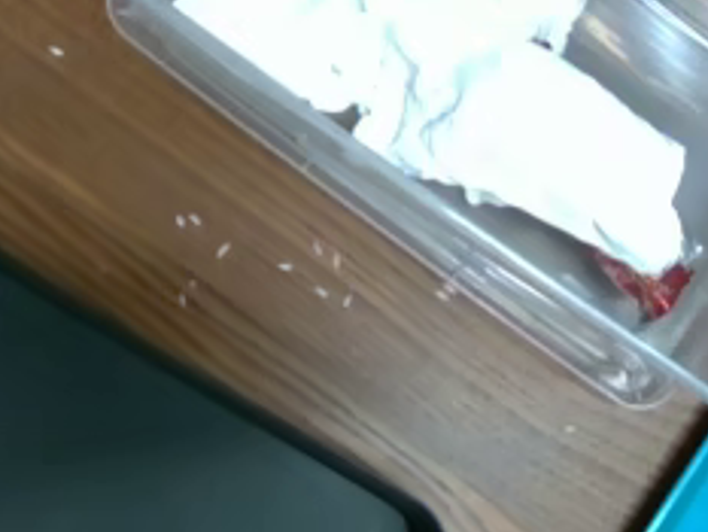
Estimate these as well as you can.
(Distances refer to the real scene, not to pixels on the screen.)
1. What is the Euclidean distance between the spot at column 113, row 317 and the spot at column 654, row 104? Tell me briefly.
It comes to 27.4 cm.
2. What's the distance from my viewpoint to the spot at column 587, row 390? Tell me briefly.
46.6 cm or so.
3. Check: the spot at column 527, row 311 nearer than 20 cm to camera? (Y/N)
N
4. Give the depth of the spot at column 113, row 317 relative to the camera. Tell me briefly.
Roughly 44.7 cm.
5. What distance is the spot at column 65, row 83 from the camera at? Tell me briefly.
Looks like 45.5 cm.
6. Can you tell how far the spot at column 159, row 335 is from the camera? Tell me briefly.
Around 44.8 cm.
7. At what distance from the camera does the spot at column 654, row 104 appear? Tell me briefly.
Maybe 47.6 cm.
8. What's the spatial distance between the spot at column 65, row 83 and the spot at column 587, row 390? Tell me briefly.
About 27.8 cm, straight-line.
